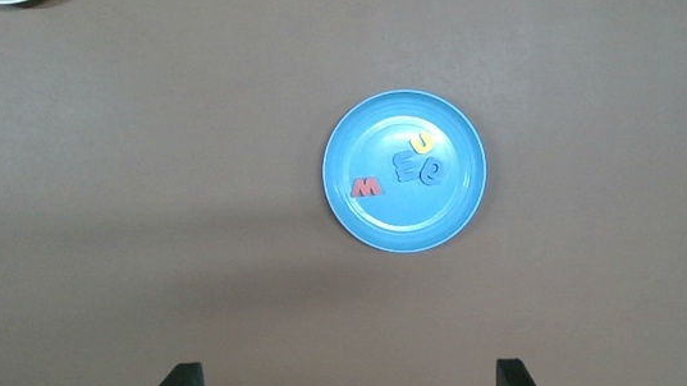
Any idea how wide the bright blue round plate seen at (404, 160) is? 196 millimeters.
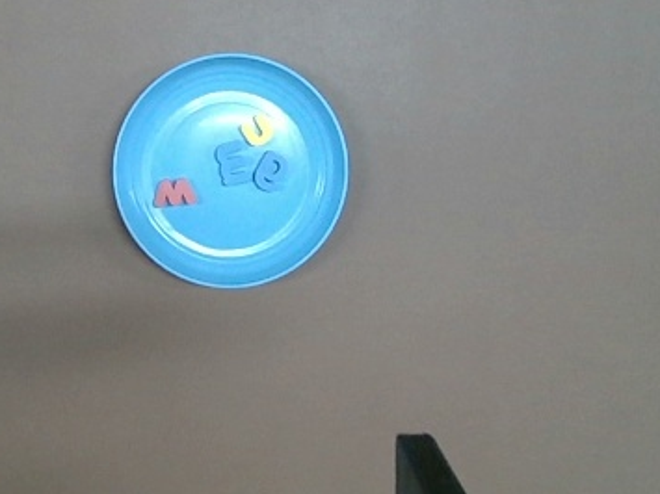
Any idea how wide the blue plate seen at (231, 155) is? 195 millimeters.
